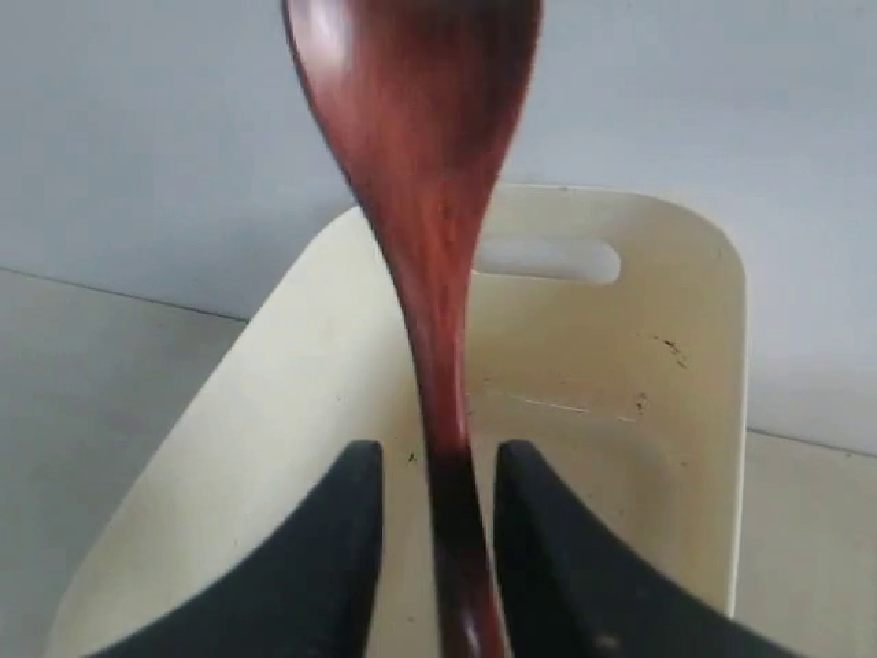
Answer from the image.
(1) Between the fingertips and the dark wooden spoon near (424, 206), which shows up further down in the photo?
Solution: the fingertips
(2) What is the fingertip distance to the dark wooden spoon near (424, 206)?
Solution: approximately 53 millimetres
